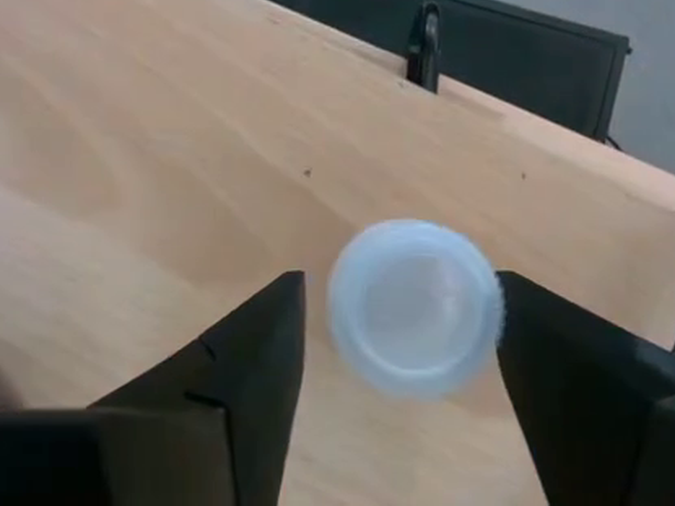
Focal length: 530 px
**Question:** How far should the jaws open to grab the white-capped bottle at pixel (x=413, y=306)? Reply in plain English.
**Answer:** 1.3 in wide.

**Question:** How far does the shelf at pixel (x=88, y=132) lie from the point of view of this shot? Reply in plain English.
**Answer:** I'd estimate 6.0 in.

**Question:** How far does the white-capped bottle at pixel (x=413, y=306) lie from the point of view of this shot? Reply in plain English.
**Answer:** 3.7 in, roughly.

**Question:** In three-dimensional space, how far apart are the shelf at pixel (x=88, y=132) and the white-capped bottle at pixel (x=413, y=306)? Reply in plain English.
**Answer:** I'd say 4.4 in.

